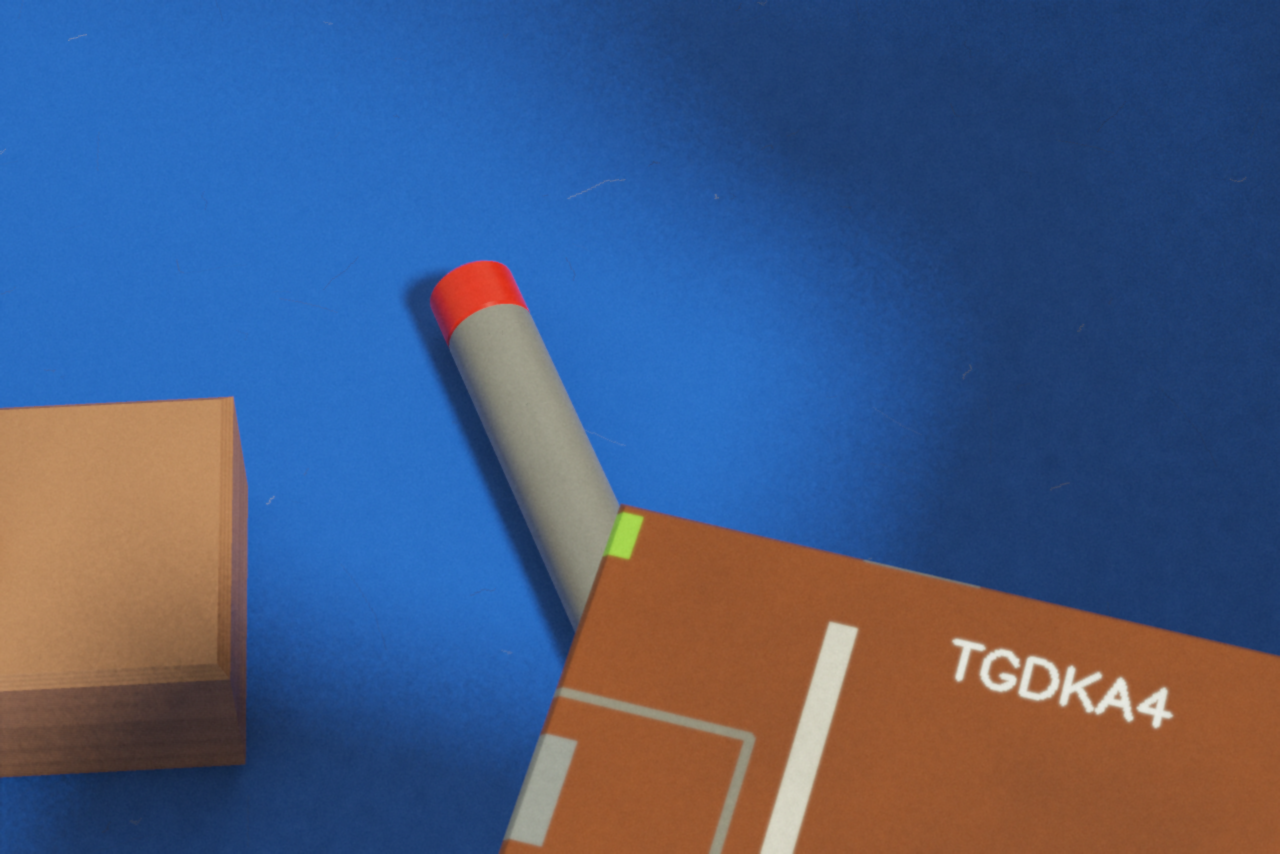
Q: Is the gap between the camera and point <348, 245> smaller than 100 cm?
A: Yes
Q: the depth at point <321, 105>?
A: 67.7 cm
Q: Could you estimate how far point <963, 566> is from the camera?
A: 61.2 cm
